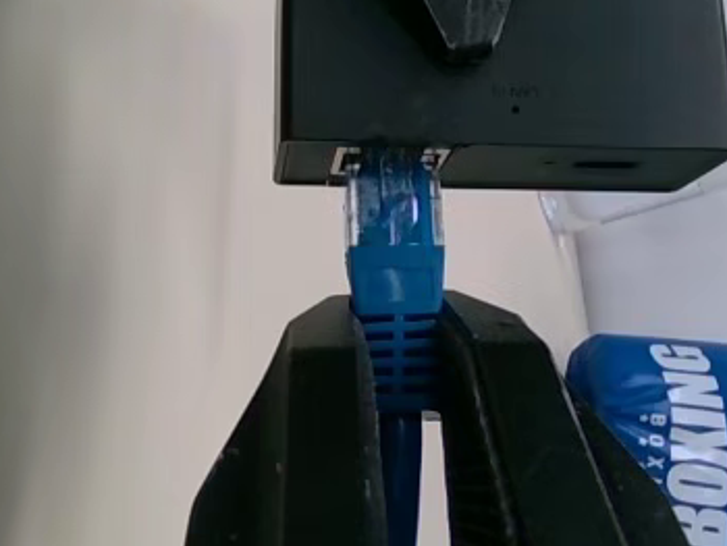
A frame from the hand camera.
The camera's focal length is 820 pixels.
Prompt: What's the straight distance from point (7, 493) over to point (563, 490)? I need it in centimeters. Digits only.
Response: 12.3

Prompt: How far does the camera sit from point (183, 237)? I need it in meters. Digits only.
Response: 0.223

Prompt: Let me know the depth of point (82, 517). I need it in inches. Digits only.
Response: 6.6

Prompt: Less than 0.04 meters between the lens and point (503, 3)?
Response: No

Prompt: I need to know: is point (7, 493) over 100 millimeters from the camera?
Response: Yes

